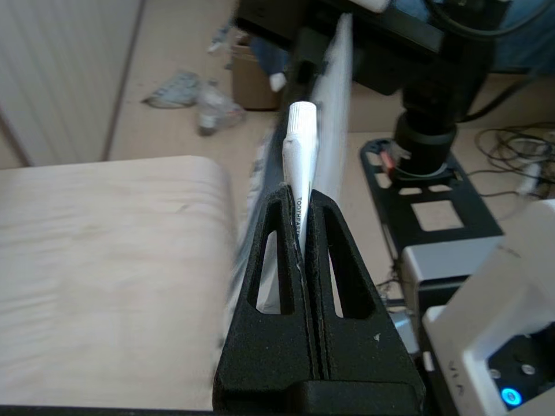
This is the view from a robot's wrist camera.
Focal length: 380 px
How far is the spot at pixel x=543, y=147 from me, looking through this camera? The spot at pixel x=543, y=147 sits about 158.0 centimetres away.
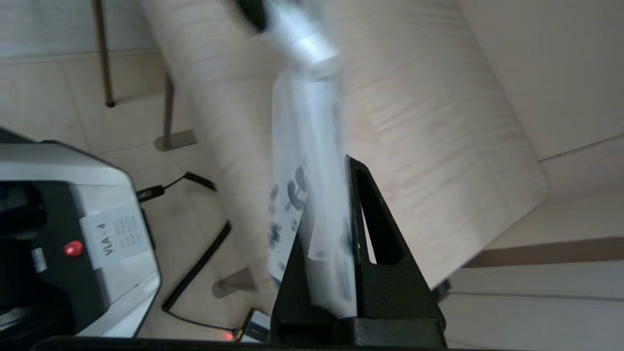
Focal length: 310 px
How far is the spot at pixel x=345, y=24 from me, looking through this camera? The spot at pixel x=345, y=24 sits about 31.2 centimetres away.
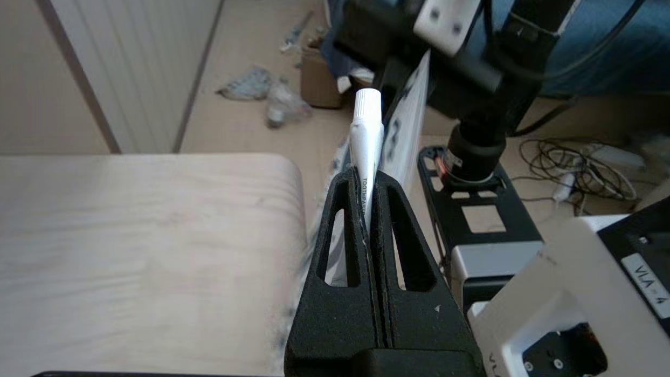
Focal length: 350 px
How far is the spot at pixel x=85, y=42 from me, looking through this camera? The spot at pixel x=85, y=42 sits about 76.0 centimetres away.
